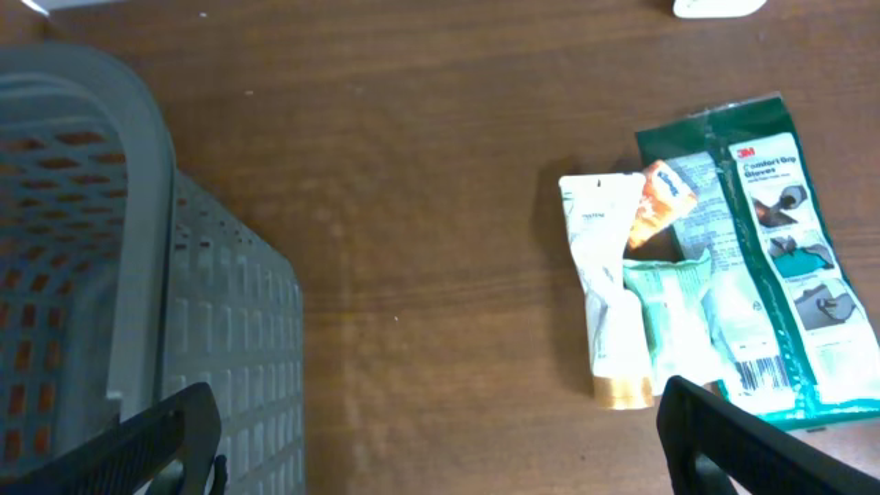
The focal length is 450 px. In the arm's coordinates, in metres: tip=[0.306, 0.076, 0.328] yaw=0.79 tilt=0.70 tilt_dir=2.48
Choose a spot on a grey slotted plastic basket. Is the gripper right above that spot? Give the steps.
Grey slotted plastic basket: pixel (151, 301)
Where the gripper would land: (475, 367)
Gap right in the picture ≈ -0.114 m
Gap up in the picture ≈ 0.028 m
Picture right, in the arm's axes = (cos(yaw), sin(yaw)) = (cos(0.79), sin(0.79)) = (0.704, 0.710)
Picture up, in the arm's axes = (-sin(yaw), cos(yaw)) = (-0.710, 0.704)
Move = gap right × picture right + gap up × picture up = -0.114 × (0.704, 0.710) + 0.028 × (-0.710, 0.704) = (-0.100, -0.061) m
Goal = tip + move = (0.306, 0.076) + (-0.100, -0.061) = (0.206, 0.015) m
Distance to move = √((-0.100)² + (-0.061)²) = 0.117 m
Lined up (within 0.02 m)? 0.117 ≥ 0.02, so no
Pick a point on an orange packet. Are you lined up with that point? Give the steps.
Orange packet: pixel (667, 204)
Where the gripper would land: (475, 367)
Gap right in the picture ≈ 0.178 m
Gap up in the picture ≈ 0.148 m
Picture right, in the arm's axes = (cos(yaw), sin(yaw)) = (cos(0.79), sin(0.79)) = (0.704, 0.710)
Picture up, in the arm's axes = (-sin(yaw), cos(yaw)) = (-0.710, 0.704)
Move = gap right × picture right + gap up × picture up = 0.178 × (0.704, 0.710) + 0.148 × (-0.710, 0.704) = (0.020, 0.231) m
Goal = tip + move = (0.306, 0.076) + (0.020, 0.231) = (0.326, 0.307) m
Distance to move = √(0.020² + 0.231²) = 0.232 m
Lined up (within 0.02 m)? 0.232 ≥ 0.02, so no
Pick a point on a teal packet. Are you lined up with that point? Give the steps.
Teal packet: pixel (787, 315)
Where the gripper would land: (475, 367)
Gap right in the picture ≈ 0.275 m
Gap up in the picture ≈ 0.047 m
Picture right, in the arm's axes = (cos(yaw), sin(yaw)) = (cos(0.79), sin(0.79)) = (0.704, 0.710)
Picture up, in the arm's axes = (-sin(yaw), cos(yaw)) = (-0.710, 0.704)
Move = gap right × picture right + gap up × picture up = 0.275 × (0.704, 0.710) + 0.047 × (-0.710, 0.704) = (0.160, 0.228) m
Goal = tip + move = (0.306, 0.076) + (0.160, 0.228) = (0.466, 0.304) m
Distance to move = √(0.160² + 0.228²) = 0.279 m
Lined up (within 0.02 m)? 0.279 ≥ 0.02, so no
